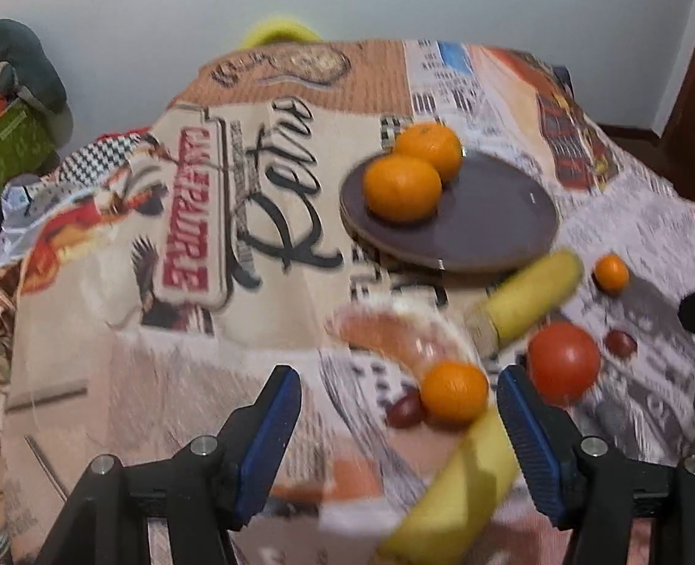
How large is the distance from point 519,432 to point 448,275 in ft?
0.659

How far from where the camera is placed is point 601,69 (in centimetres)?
128.8

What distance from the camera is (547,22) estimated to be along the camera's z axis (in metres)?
1.115

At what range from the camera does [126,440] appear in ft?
0.662

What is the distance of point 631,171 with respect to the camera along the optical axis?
368 mm

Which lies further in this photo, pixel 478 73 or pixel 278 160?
pixel 478 73

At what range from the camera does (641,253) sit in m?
0.284

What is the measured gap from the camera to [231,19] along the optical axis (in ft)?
3.322

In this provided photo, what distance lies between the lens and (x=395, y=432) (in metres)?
0.199

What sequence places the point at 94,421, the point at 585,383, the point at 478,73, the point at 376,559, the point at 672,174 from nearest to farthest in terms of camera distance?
the point at 376,559 < the point at 585,383 < the point at 94,421 < the point at 478,73 < the point at 672,174

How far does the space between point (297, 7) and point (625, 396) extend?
1369 mm

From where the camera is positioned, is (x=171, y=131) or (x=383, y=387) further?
(x=171, y=131)

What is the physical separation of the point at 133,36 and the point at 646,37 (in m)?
2.294

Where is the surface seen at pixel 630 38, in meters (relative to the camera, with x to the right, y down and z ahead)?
(1.328, -1.214, 1.136)

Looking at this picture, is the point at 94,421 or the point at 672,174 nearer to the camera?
the point at 94,421

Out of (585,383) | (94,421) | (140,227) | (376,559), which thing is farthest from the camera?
(140,227)

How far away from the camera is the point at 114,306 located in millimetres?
256

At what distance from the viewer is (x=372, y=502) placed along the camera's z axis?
0.170 metres

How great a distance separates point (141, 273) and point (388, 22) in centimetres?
128.8

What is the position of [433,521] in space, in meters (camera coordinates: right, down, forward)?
(0.035, 0.108, 0.140)

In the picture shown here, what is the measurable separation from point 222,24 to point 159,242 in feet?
3.812

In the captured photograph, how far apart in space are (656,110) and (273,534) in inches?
100.82

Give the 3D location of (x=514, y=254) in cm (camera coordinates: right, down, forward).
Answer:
(12.6, -2.1, 26.4)
